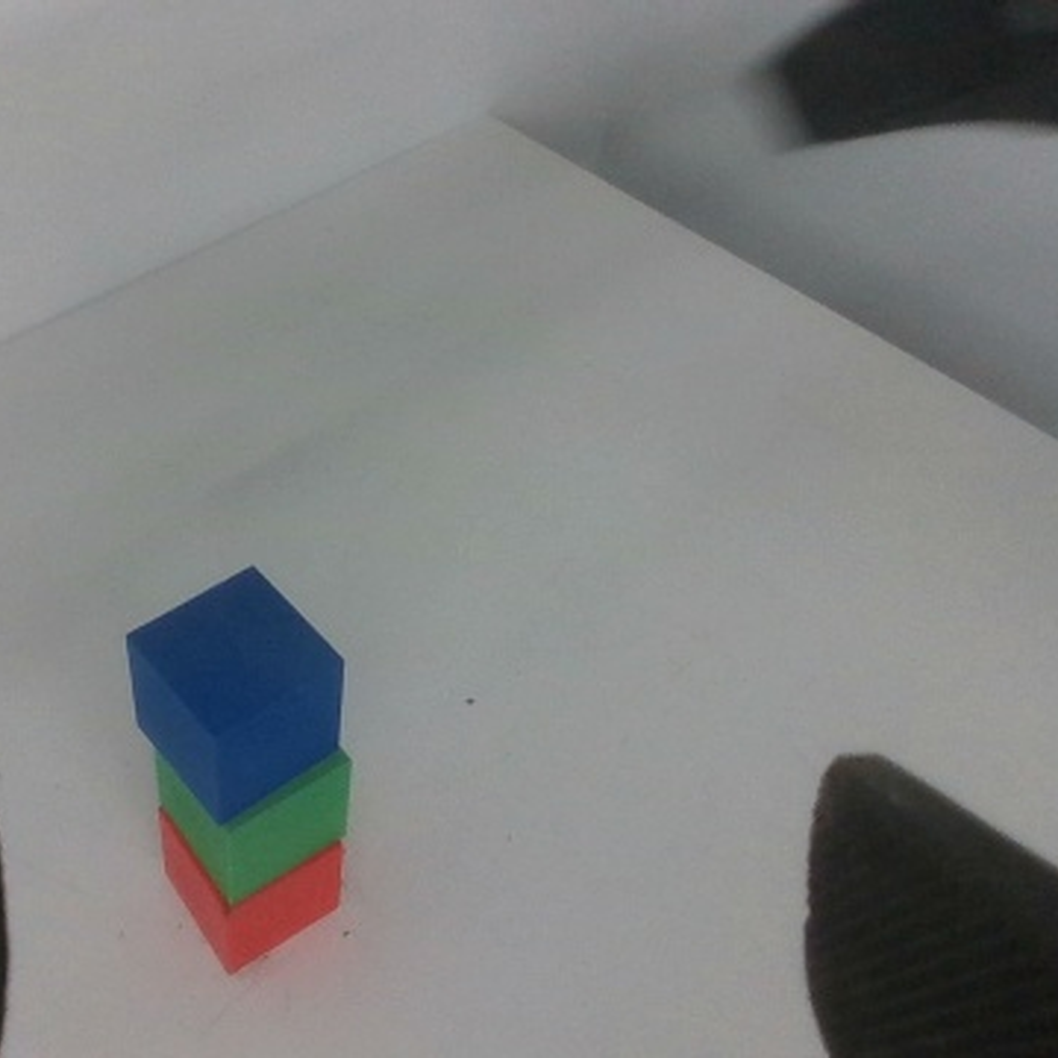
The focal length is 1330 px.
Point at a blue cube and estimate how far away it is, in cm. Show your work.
Location: (233, 665)
Endpoints: (182, 603), (296, 778)
Span in the image = sqrt((296 - 182)^2 + (778 - 603)^2) = 209 px
Actual span ≈ 6.8 cm
Depth = focal length * actual span / span in the image = 1330 * 6.8 / 209 = 43.3 cm
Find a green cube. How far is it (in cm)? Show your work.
Location: (292, 824)
Endpoints: (179, 830), (344, 825)
Span in the image = sqrt((344 - 179)^2 + (830 - 825)^2) = 165 px
Actual span ≈ 5.8 cm
Depth = focal length * actual span / span in the image = 1330 * 5.8 / 165 = 46.8 cm
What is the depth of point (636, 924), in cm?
52.9
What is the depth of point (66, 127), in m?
0.71
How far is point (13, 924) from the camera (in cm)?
51.7
